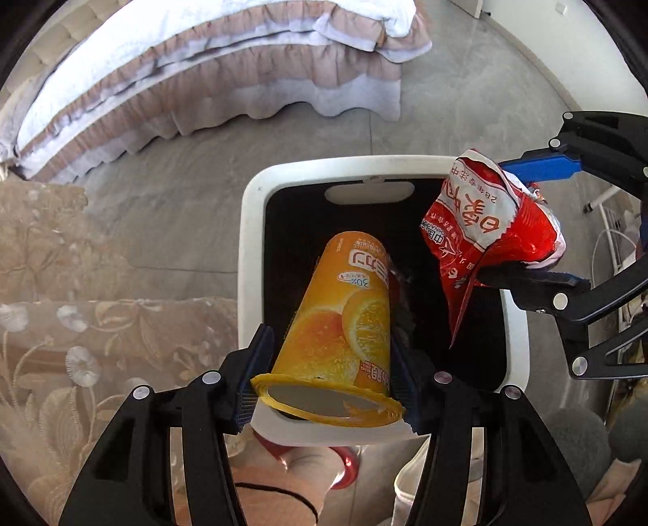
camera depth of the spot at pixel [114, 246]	0.53 m
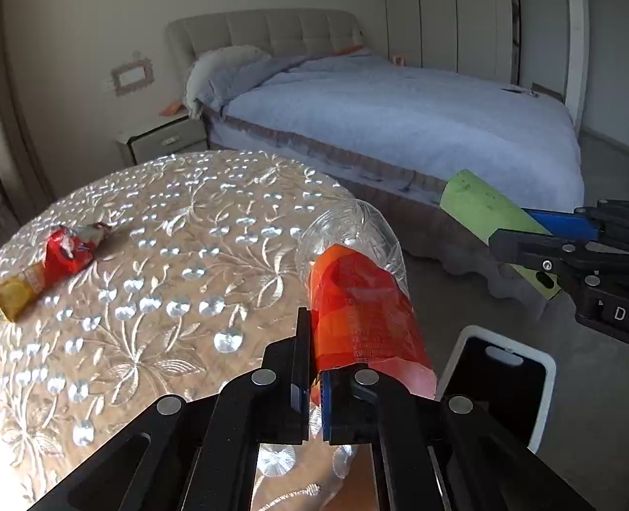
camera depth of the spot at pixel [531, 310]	0.73 m
